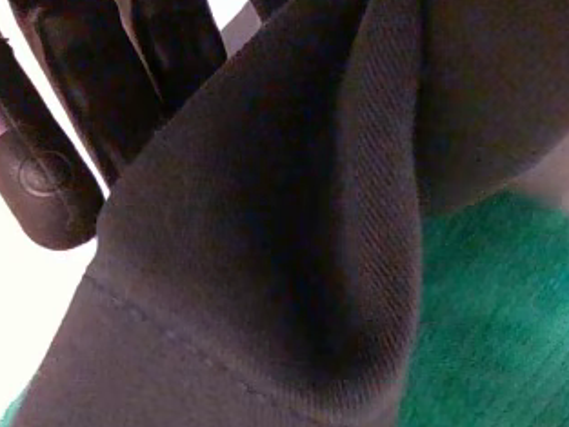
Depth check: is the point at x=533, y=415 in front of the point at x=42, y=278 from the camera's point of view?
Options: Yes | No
Yes
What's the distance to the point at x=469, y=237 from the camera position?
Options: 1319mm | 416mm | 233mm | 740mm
233mm
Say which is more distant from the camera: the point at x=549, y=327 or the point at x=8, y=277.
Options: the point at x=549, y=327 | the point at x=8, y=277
the point at x=8, y=277
